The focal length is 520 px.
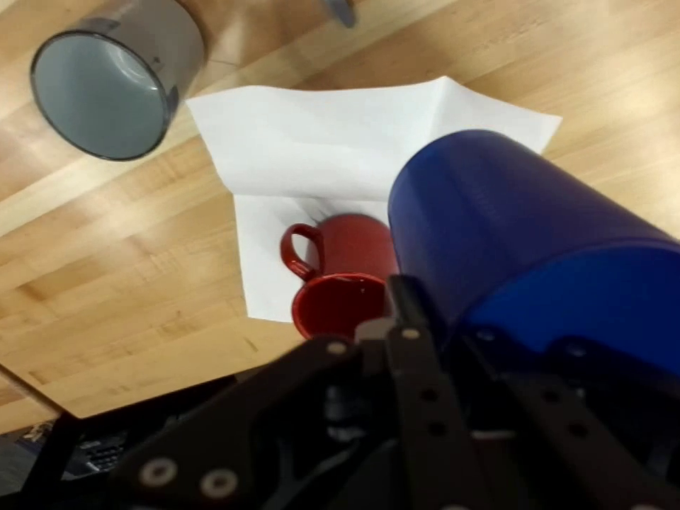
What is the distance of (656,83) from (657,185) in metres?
0.086

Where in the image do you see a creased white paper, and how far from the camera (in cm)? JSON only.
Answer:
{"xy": [325, 144], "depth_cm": 33.7}

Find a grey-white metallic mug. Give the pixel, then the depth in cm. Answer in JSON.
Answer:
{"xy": [102, 100], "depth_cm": 27.7}

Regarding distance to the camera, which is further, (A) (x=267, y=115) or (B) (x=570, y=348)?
(A) (x=267, y=115)

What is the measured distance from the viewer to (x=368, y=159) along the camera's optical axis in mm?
357

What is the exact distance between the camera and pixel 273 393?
0.335 feet

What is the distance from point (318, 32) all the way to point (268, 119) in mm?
80

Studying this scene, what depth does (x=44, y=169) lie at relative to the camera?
425 millimetres

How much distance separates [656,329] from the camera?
166 millimetres

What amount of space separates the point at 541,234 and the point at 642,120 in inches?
12.04

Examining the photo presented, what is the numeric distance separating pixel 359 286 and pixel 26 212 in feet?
0.994

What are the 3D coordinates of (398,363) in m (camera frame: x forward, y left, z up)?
(0.113, -0.013, -0.024)

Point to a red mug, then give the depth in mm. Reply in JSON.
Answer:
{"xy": [360, 244], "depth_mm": 404}

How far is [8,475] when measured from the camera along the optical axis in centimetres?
257.6

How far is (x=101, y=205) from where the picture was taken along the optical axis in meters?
0.447

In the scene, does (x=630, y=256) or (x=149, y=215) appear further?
(x=149, y=215)

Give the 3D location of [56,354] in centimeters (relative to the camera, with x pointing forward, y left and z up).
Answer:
(59.7, 33.1, -11.6)

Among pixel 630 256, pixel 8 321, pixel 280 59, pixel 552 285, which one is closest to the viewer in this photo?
pixel 630 256

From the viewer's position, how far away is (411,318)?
0.138 meters

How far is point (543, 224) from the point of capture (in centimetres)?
13.6

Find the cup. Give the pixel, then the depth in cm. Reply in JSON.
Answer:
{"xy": [523, 206], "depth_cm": 14.7}
